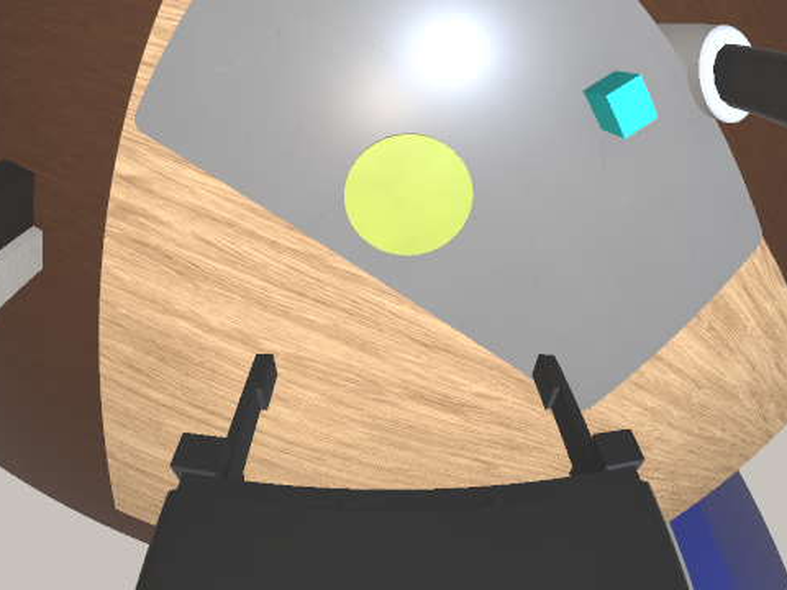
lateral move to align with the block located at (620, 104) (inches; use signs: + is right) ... 6
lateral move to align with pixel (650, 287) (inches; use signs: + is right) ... 11
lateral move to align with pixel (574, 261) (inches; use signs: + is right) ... 7
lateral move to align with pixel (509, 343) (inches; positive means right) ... 5
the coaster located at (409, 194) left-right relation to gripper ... right
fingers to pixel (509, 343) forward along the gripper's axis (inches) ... 8
